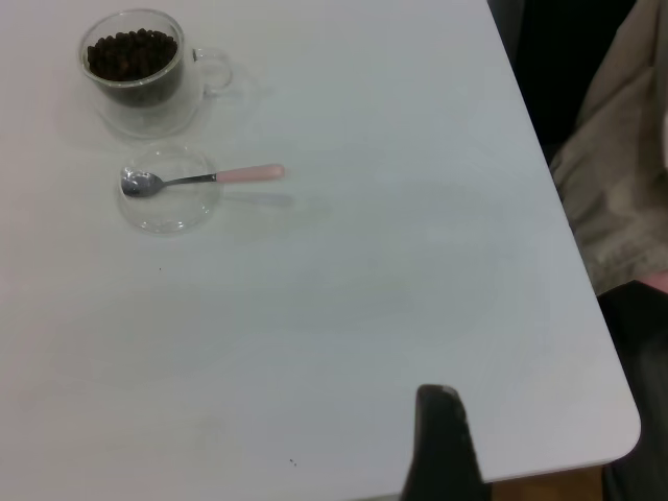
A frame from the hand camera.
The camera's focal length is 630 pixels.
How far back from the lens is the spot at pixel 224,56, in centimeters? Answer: 61.1 centimeters or so.
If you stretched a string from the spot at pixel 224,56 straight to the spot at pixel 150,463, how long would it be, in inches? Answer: Just about 14.8 inches.
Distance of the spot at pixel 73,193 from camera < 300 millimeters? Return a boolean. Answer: false
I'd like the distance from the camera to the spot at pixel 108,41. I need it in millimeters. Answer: Depth: 549 millimeters.
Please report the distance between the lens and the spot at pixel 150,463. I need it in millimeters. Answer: I'd estimate 443 millimeters.
